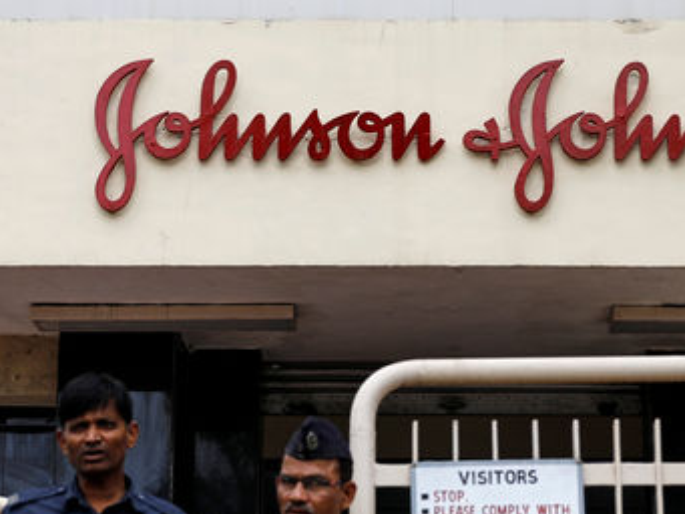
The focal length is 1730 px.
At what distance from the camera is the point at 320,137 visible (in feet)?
29.4

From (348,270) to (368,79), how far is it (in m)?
1.01

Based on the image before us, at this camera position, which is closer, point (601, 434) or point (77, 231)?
point (77, 231)

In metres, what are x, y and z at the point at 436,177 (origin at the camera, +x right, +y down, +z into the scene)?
(0.49, -0.41, 8.95)

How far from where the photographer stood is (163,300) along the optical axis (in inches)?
373

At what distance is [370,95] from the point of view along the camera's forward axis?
29.7 ft

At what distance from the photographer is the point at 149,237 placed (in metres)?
8.88

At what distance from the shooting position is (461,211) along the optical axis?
890 centimetres

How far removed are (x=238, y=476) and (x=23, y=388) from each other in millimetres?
1338

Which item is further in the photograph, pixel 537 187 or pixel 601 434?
pixel 601 434

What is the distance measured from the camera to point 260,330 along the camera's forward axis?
31.7 feet

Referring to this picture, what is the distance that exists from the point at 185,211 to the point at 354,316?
128 cm

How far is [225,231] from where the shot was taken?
8897 millimetres

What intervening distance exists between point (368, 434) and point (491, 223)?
3.56m

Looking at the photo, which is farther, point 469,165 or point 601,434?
point 601,434

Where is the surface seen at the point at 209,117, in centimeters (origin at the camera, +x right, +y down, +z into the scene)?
(-68, -72, 902)

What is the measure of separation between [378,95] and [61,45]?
1.67m

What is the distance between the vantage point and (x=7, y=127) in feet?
29.6

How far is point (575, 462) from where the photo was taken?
17.8 feet

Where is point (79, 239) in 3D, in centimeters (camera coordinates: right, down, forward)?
(-134, -8, 889)

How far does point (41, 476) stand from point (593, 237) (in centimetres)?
358
